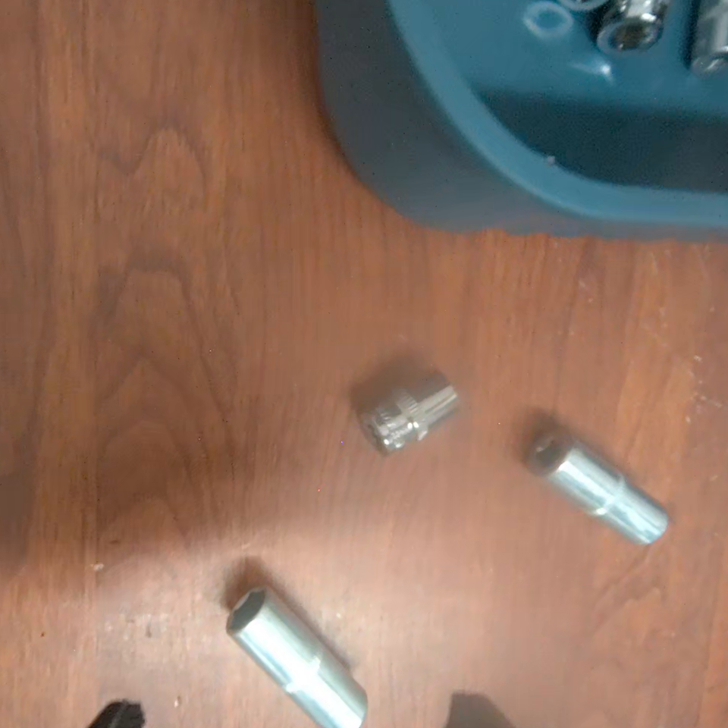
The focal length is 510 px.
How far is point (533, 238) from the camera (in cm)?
16.3
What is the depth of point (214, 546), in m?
0.15
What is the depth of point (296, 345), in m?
0.15
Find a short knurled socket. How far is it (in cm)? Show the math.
Location: (410, 410)
Edges: (371, 439), (450, 383)
Apparent size = √((450 − 371)² + (439 − 383)²) = 97 px
Actual size ≈ 2.7 cm
Depth = focal length × actual size ÷ apparent size = 510 × 2.7 ÷ 97 = 14.2 cm
